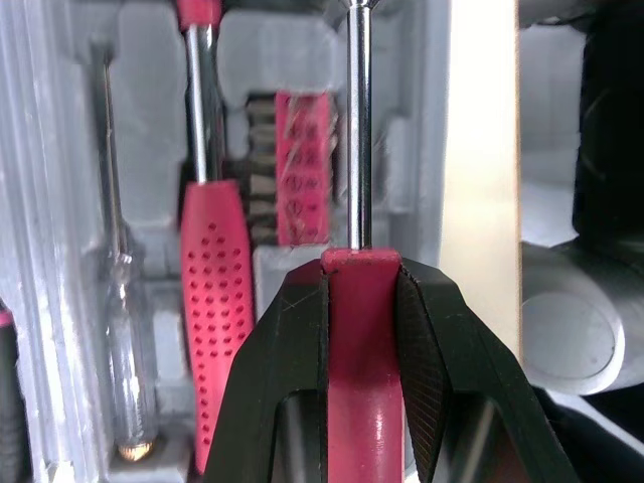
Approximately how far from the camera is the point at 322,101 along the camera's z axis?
4.84 inches

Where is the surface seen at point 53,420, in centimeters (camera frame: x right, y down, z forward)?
(-9.0, 5.8, 12.6)

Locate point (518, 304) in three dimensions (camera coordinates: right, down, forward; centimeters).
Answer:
(7.9, 2.7, 16.7)

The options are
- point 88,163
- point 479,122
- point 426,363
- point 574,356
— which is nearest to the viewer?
point 426,363

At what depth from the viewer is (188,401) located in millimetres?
139

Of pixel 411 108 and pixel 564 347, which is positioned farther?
pixel 564 347

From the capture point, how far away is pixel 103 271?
0.408 ft

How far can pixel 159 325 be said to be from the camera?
0.435 feet

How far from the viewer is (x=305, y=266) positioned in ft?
0.295

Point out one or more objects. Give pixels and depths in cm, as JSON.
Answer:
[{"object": "pink-handled screwdriver", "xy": [356, 130], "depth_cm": 9.7}]

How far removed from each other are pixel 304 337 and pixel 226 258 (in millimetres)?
67

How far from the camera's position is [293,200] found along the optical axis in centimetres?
12.7

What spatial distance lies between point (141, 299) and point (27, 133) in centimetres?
5.9

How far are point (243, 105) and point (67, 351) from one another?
0.095 meters

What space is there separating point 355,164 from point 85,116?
0.082 m

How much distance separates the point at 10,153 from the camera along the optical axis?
0.367 feet

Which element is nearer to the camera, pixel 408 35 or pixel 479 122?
pixel 408 35

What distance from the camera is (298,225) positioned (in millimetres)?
128
